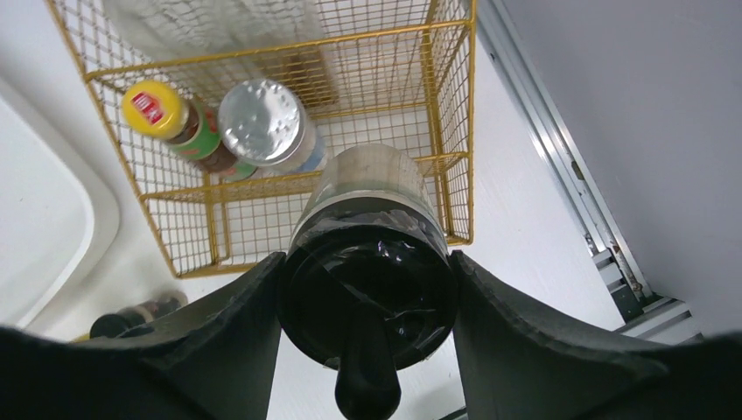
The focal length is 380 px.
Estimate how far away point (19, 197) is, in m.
0.443
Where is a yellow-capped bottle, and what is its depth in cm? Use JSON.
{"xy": [173, 118], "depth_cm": 21.4}
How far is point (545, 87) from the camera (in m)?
0.468
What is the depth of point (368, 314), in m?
0.117
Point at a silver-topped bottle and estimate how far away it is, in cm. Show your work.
Position in the image: (271, 137)
Edge pixels: (234, 153), (304, 110)
Apparent size = sqrt((304 - 234)^2 + (153 - 110)^2) = 82 px
Physical size: about 5.5 cm
Distance from the camera = focal length * physical size / apparent size = 380 * 5.5 / 82 = 25.5 cm
